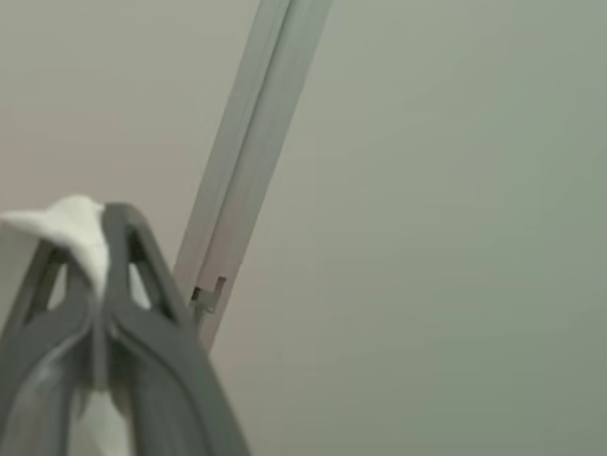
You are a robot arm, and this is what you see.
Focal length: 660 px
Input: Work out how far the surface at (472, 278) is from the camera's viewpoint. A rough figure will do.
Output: 78cm
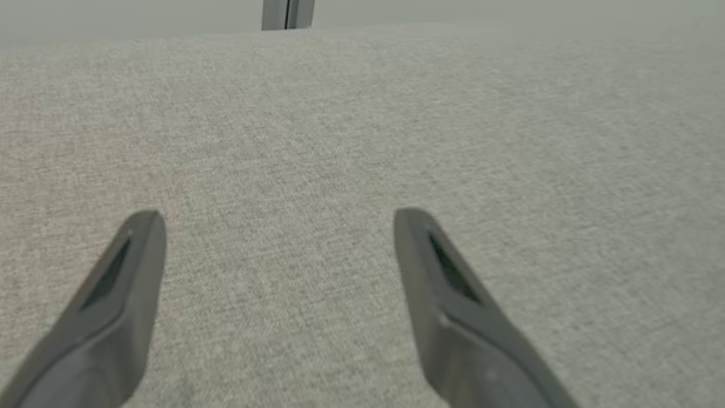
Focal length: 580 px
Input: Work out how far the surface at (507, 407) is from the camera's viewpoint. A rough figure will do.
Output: 7cm
